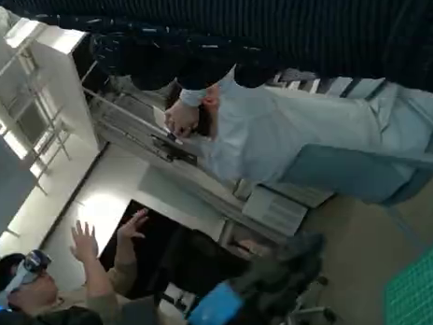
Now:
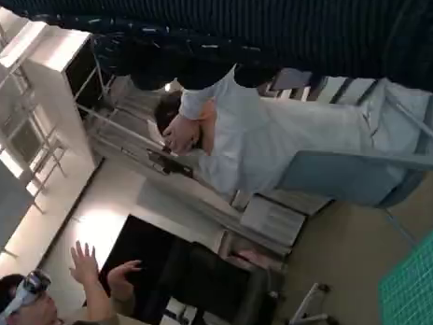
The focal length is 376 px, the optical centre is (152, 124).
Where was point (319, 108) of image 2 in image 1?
[327, 101]
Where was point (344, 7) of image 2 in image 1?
on the gripper
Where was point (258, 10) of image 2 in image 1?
on the gripper
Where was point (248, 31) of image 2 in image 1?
on the gripper
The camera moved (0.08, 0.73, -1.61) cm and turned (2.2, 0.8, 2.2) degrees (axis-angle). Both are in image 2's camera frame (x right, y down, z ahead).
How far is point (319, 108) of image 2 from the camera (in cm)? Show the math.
Same point in image 1: (327, 101)
Lens distortion: small
Corrected for the turn = (327, 101) rotated by (-2.2, -0.8, -2.2) degrees = (320, 109)
Shift in x = 320 − 319 = 1 px, too small to triangulate
Depth ≈ 121.0 cm
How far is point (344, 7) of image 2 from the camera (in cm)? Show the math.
Same point in image 1: it moves with the camera, so can't triangulate
Depth ≈ 6.2 cm
